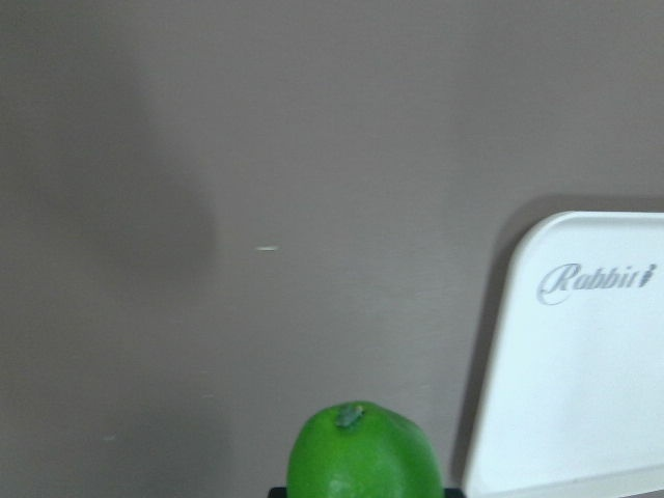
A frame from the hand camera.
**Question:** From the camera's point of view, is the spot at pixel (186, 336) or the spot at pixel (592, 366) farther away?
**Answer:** spot at pixel (592, 366)

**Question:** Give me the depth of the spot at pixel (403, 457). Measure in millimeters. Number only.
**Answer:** 139

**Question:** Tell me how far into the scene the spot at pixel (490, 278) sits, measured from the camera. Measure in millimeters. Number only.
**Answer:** 287

